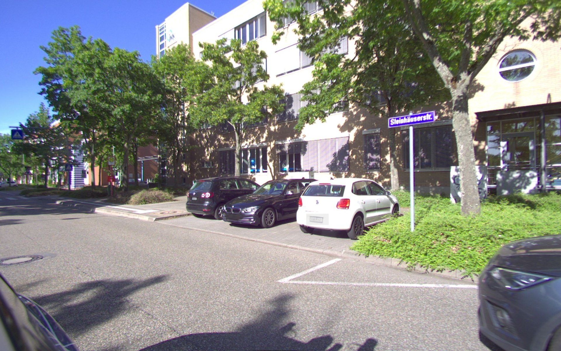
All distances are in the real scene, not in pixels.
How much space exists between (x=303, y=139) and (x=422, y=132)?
8.11 metres

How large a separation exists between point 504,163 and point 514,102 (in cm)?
545

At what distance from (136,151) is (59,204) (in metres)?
11.2

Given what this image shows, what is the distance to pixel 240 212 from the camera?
9.00 metres

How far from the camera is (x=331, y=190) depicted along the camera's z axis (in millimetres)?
7016

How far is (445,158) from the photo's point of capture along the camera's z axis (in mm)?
15550

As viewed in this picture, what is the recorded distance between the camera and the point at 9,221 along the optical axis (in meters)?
11.8

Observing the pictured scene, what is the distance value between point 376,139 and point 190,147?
16.0 m

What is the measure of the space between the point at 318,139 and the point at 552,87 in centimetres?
1219

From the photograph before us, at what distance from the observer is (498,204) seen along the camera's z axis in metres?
7.19

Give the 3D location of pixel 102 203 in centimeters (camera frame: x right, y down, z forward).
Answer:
(-1163, 189, 1955)

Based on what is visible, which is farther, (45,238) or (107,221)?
(107,221)

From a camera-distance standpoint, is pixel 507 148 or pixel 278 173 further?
pixel 278 173

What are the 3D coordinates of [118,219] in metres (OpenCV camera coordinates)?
(-6.81, 1.91, 12.62)

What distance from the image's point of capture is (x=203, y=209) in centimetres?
1045

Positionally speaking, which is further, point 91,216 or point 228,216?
point 91,216

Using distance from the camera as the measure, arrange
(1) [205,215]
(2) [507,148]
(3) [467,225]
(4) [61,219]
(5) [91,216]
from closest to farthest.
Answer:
(3) [467,225] < (1) [205,215] < (4) [61,219] < (5) [91,216] < (2) [507,148]

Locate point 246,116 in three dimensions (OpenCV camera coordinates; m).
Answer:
(-1.90, -3.63, 18.81)

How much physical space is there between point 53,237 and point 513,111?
57.7ft

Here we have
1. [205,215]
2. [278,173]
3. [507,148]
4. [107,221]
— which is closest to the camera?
[205,215]

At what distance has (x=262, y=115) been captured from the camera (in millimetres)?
16069

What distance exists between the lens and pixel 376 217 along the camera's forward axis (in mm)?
7618

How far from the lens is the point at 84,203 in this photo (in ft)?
65.8
